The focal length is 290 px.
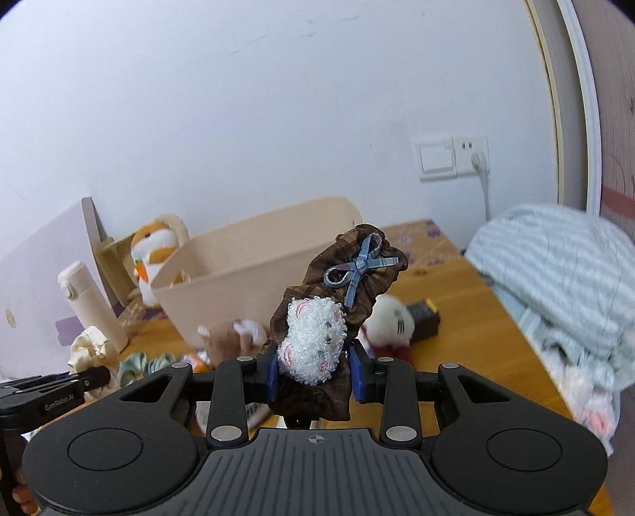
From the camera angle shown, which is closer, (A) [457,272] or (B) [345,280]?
(B) [345,280]

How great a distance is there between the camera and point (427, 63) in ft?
1.48

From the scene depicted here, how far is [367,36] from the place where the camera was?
43.2 centimetres

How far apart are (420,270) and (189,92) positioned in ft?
1.89

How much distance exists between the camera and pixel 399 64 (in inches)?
18.04

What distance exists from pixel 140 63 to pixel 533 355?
0.87m

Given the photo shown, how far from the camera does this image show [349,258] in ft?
0.51

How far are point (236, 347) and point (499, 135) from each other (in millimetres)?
659

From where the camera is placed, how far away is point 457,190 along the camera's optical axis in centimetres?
58.1

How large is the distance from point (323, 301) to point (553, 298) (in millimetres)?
368

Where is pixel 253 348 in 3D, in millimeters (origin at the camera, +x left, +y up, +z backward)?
(64, -72, -301)

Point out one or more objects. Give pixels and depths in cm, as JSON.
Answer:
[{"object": "green cloth", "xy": [139, 366], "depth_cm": 35.2}, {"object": "brown scrunchie", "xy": [349, 278], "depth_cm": 14.9}]

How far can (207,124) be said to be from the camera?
534 mm

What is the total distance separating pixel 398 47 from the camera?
0.44 metres

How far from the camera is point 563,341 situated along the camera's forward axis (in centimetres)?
28.5

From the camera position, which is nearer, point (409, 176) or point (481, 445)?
point (481, 445)

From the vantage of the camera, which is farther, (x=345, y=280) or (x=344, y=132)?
(x=344, y=132)

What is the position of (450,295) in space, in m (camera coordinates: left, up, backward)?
(-0.185, -0.022, -0.376)
